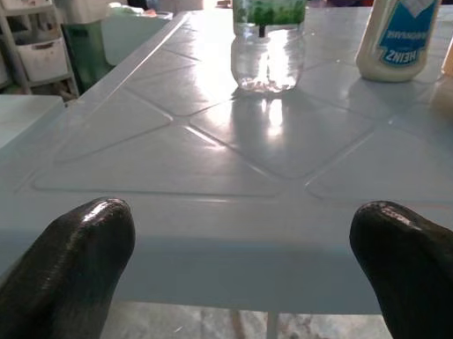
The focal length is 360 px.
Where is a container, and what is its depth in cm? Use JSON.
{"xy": [391, 53], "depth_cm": 32.0}
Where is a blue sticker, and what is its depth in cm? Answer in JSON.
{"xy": [404, 40], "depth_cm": 31.4}
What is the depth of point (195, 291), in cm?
15.9
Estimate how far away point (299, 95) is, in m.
0.304
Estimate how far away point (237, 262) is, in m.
0.150
